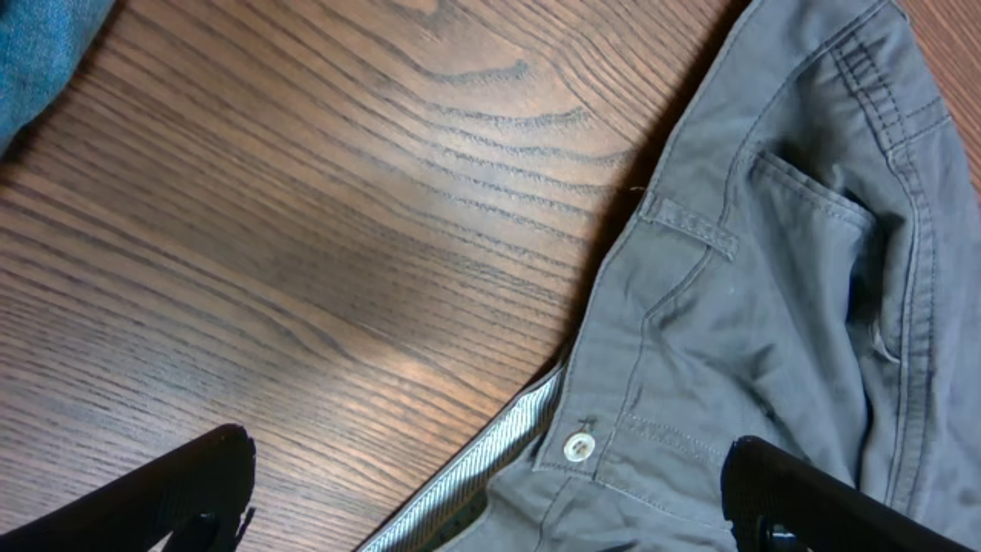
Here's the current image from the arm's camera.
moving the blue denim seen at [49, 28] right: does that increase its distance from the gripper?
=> No.
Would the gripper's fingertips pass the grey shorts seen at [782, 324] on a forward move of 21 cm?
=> Yes.
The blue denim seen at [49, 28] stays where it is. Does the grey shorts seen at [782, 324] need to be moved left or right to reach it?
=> Left.
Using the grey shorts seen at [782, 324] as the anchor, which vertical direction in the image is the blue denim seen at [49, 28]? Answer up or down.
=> Up.
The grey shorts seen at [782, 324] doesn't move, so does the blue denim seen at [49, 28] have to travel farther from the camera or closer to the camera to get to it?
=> Farther.
